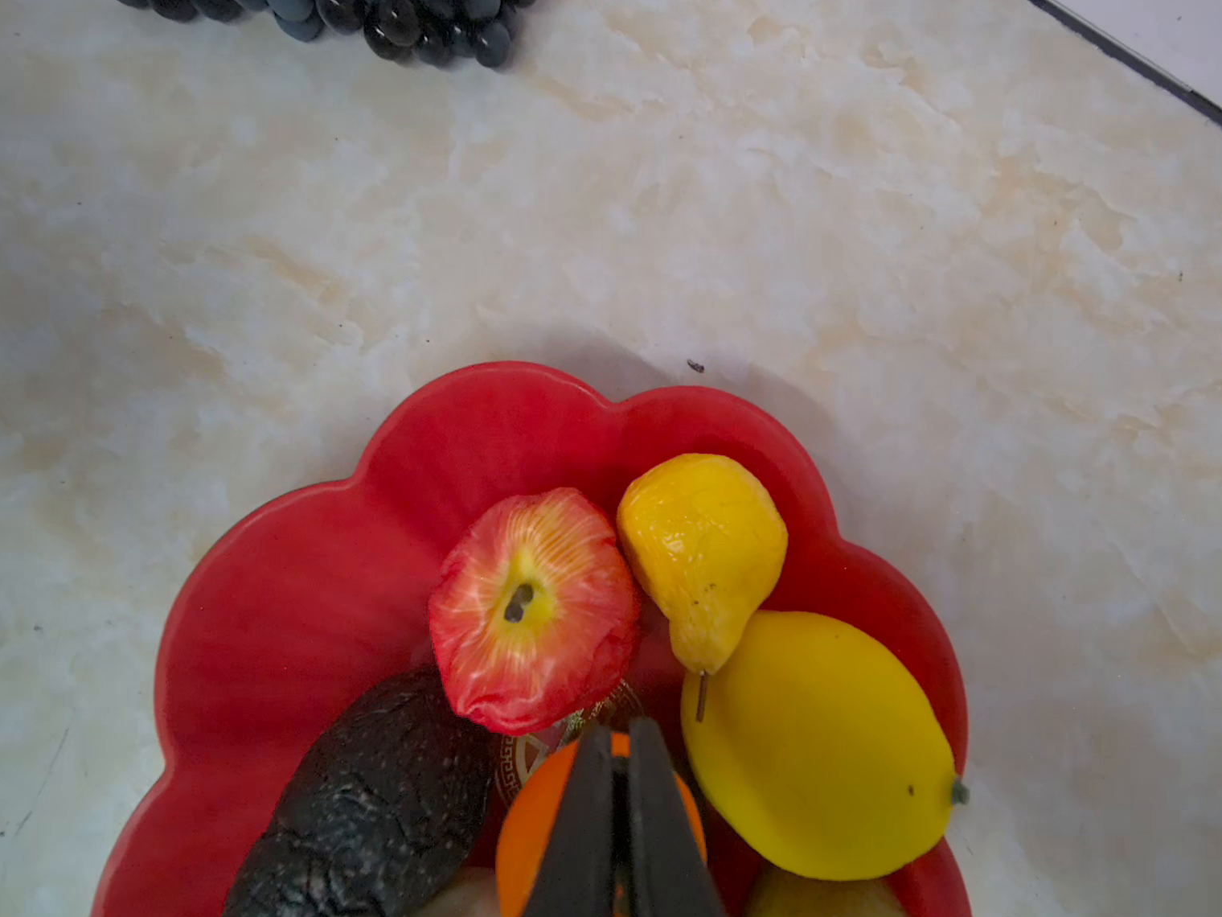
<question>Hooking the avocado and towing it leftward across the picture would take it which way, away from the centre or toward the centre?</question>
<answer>Away from the centre.</answer>
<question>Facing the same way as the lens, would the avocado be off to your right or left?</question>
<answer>Left.</answer>
